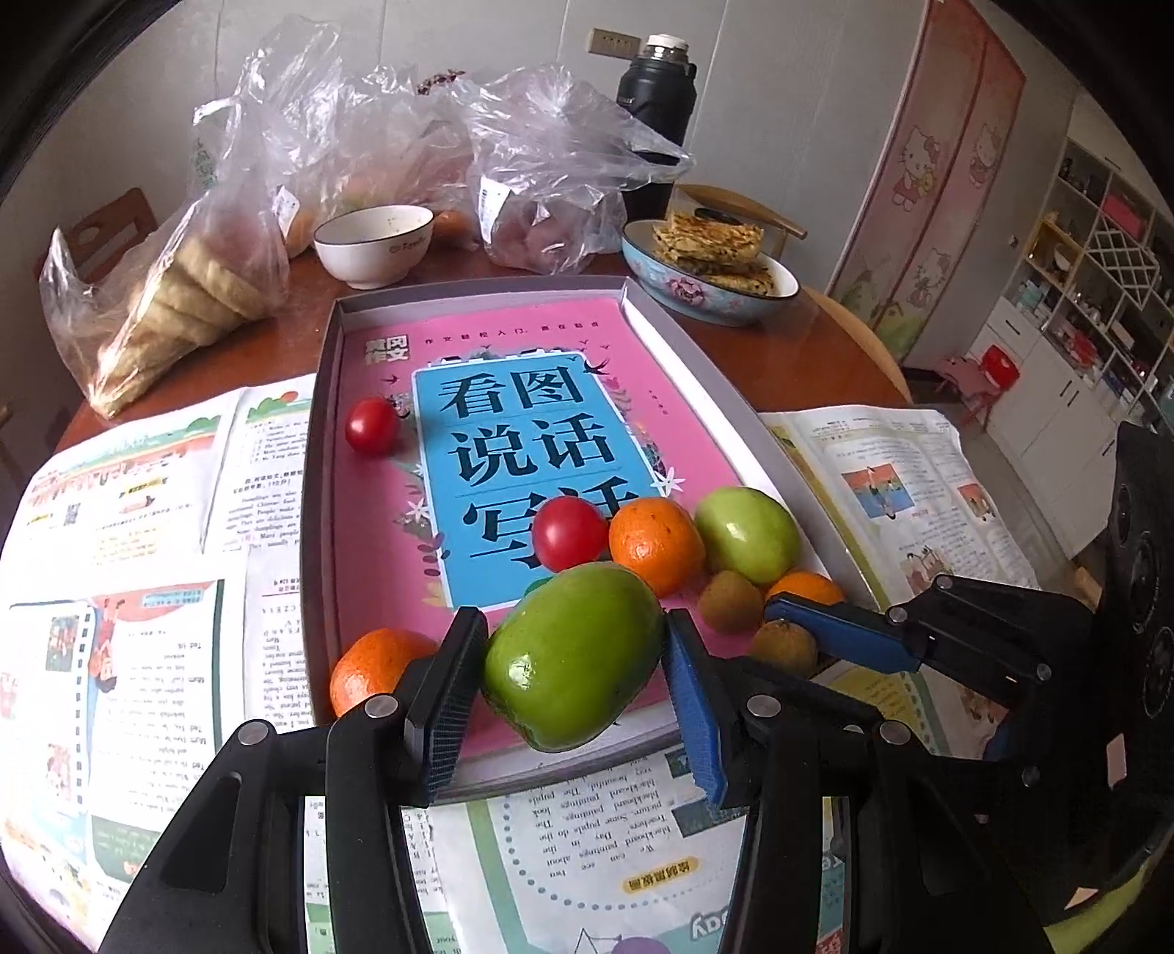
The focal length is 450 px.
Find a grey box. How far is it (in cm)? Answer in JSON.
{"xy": [322, 470], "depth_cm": 19.1}
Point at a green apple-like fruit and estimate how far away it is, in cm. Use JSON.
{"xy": [573, 652], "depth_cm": 9.2}
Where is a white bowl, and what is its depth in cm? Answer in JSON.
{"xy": [374, 243], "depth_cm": 29.4}
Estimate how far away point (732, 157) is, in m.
0.93
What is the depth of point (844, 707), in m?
0.10
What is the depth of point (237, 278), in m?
0.25
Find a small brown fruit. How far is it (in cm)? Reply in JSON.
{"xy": [729, 601], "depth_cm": 17.0}
